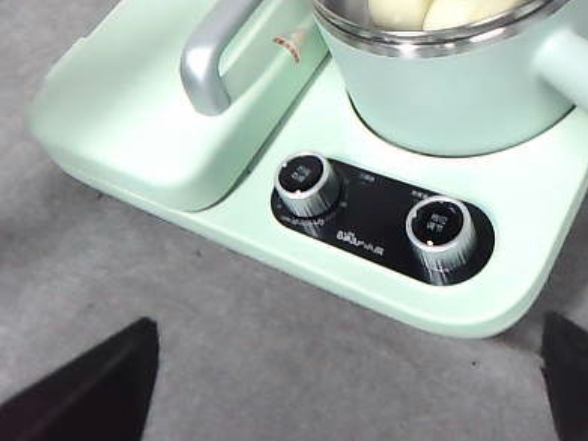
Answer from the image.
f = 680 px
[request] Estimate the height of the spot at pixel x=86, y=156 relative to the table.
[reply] 8.1 cm.
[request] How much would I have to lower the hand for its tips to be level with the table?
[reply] 24.7 cm.
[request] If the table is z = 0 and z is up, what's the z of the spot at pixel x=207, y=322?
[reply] 0.0 cm.
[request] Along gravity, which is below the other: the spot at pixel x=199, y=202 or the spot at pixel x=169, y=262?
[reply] The spot at pixel x=169, y=262.
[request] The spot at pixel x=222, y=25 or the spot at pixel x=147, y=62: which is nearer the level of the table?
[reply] The spot at pixel x=147, y=62.
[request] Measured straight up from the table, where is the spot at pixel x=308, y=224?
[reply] 5.7 cm.
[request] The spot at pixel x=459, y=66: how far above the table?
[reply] 12.5 cm.
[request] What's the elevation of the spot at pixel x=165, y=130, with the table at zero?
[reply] 8.8 cm.
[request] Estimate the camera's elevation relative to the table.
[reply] 36.1 cm.
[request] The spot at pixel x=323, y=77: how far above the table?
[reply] 5.7 cm.
